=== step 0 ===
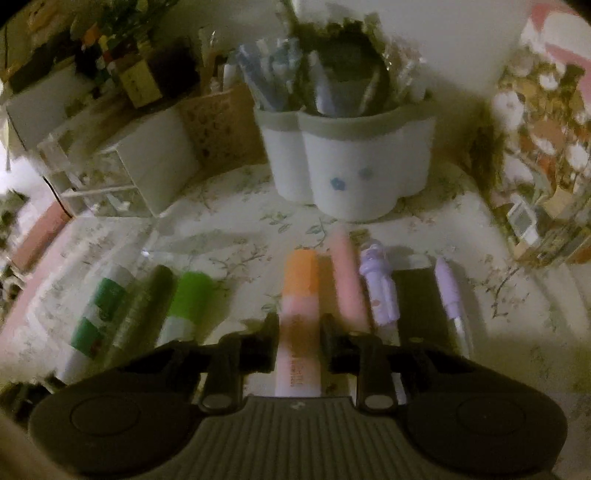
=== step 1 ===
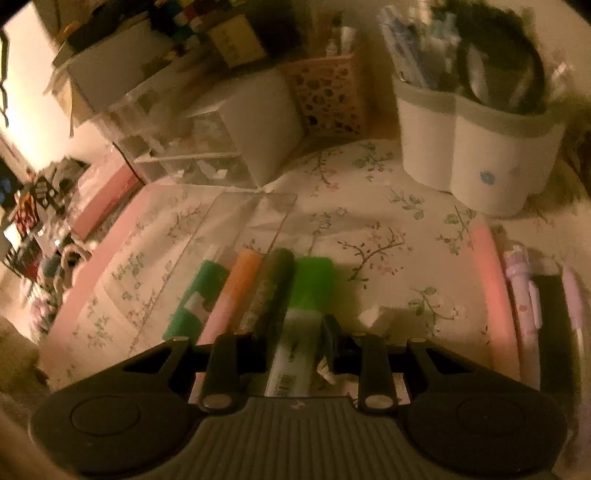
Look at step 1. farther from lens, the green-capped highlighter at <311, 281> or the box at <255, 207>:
box
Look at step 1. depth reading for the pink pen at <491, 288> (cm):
13.8
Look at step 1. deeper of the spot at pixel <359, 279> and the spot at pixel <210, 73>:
spot at pixel <210, 73>
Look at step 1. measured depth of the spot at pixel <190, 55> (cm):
21.0
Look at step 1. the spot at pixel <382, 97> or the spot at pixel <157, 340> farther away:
spot at pixel <382, 97>
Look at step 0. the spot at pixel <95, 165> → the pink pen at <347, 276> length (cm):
28.0
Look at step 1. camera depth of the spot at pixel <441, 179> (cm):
18.9
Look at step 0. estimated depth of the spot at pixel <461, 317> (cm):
14.8
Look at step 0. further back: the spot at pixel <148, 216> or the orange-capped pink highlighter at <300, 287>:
spot at pixel <148, 216>
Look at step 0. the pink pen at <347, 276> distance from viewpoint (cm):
17.4
